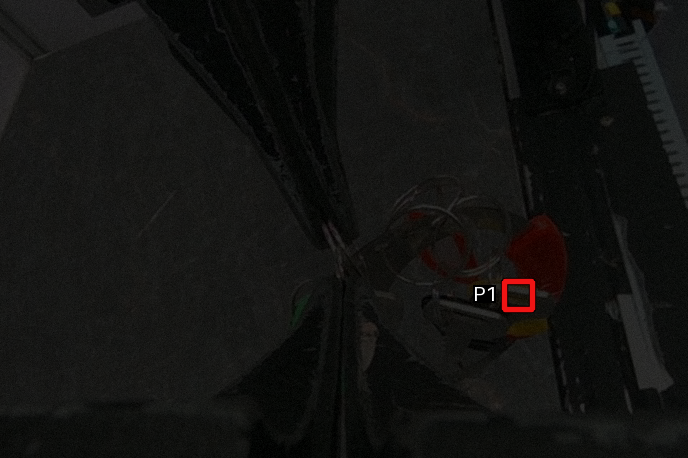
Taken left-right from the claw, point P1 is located 51 millimetres to the right.
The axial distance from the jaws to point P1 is 16 millimetres.
